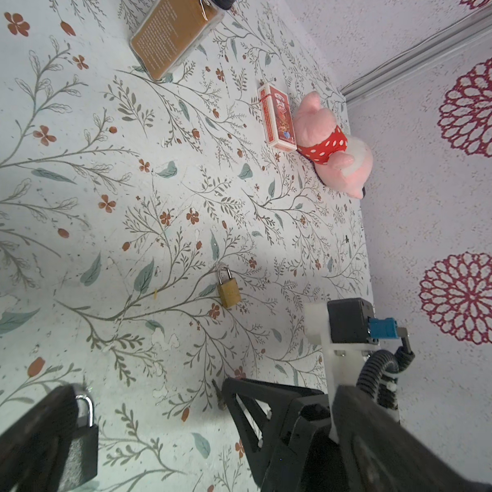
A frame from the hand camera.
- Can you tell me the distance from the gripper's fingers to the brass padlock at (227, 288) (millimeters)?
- 202 millimeters
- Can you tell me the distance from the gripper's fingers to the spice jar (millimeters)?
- 269 millimeters
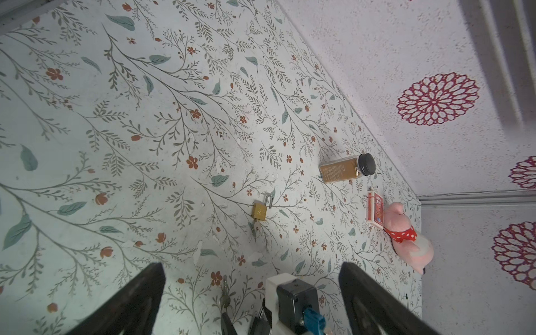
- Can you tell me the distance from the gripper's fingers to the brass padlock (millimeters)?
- 234 millimeters
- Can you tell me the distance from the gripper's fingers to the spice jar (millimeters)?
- 370 millimeters
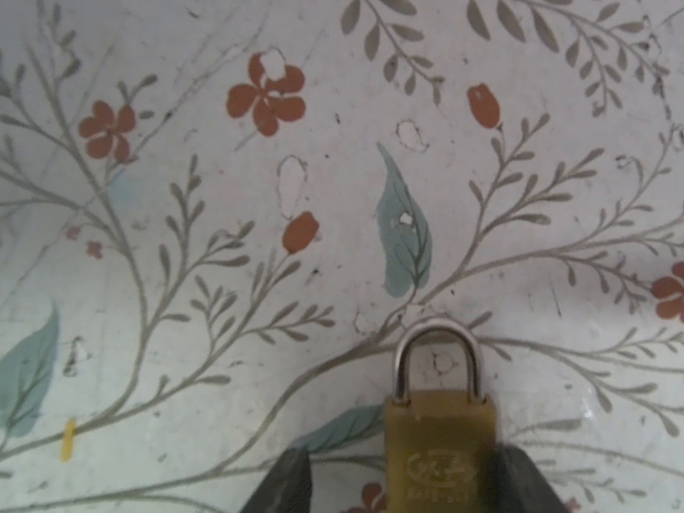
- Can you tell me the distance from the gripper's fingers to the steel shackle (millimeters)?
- 32 millimeters
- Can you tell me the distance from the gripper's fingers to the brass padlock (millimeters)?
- 15 millimeters
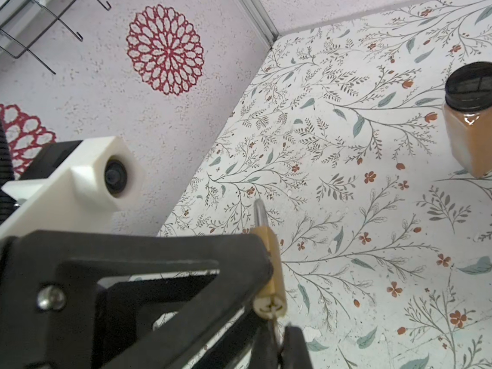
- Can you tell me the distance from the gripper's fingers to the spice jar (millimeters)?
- 240 millimeters
